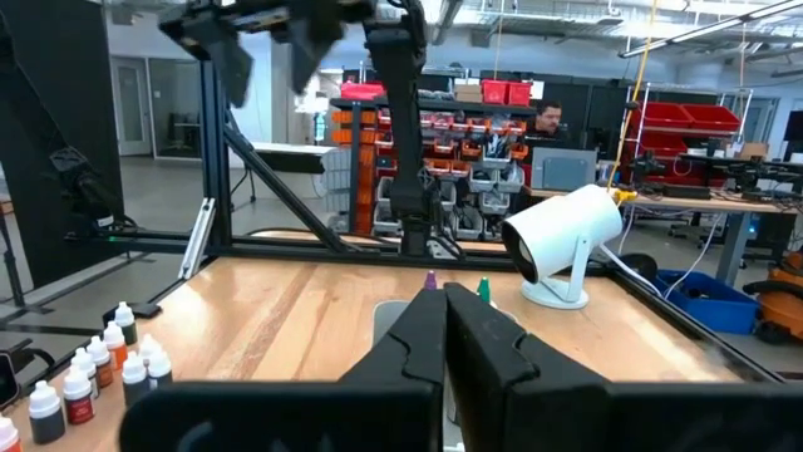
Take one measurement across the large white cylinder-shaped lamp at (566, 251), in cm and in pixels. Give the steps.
Real size ≈ 15.9 cm
Edge pixels: (518, 270), (620, 232)
Apparent size = √((620 - 518)² + (270 - 232)²) = 109 px
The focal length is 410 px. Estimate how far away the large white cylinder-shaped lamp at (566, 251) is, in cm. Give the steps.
Depth = focal length × real size / apparent size = 410 × 15.9 / 109 = 59.8 cm
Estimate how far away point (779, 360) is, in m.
2.111
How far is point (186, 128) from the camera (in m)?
4.325
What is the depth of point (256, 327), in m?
0.511
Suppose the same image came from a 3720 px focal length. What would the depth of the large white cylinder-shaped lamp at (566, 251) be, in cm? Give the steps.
Depth = focal length × real size / apparent size = 3720 × 15.9 / 109 = 542.6 cm
